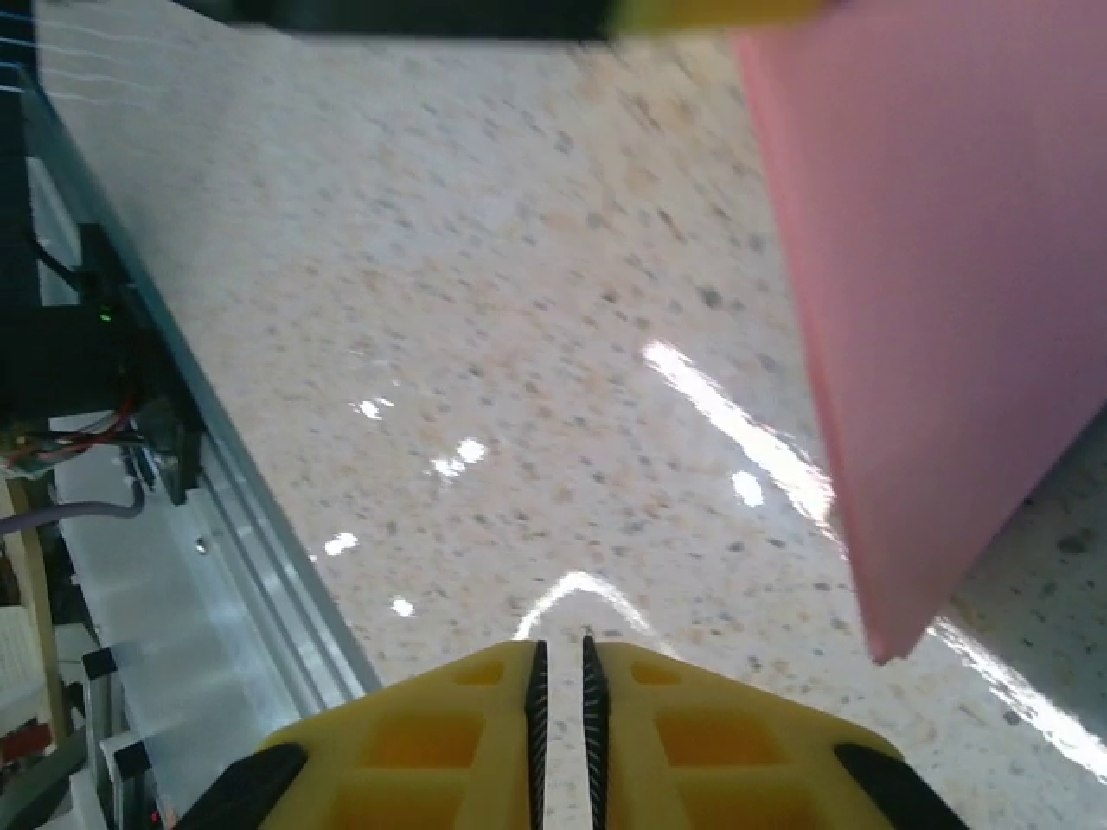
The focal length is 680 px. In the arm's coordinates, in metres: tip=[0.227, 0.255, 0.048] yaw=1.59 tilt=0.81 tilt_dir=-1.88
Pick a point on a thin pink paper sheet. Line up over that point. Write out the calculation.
Thin pink paper sheet: pixel (931, 130)
Where the gripper would land: (738, 571)
Offset right in the picture ~ 0.025 m
Offset up in the picture ~ 0.072 m
Picture right, in the arm's axes = (cos(yaw), sin(yaw)) = (cos(1.59), sin(1.59)) = (-0.019, 1.000)
Picture up, in the arm's axes = (-sin(yaw), cos(yaw)) = (-1.000, -0.019)
Move = offset right * picture right + offset up * picture up = 0.025 * (-0.019, 1.000) + 0.072 * (-1.000, -0.019) = (-0.072, 0.024) m
Target = tip + move = (0.227, 0.255) + (-0.072, 0.024) = (0.155, 0.279) m
Distance to move = sqrt((-0.072)**2 + 0.024**2) = 0.076 m
Lined up already (within 0.02 m)? 0.076 >= 0.02, so no
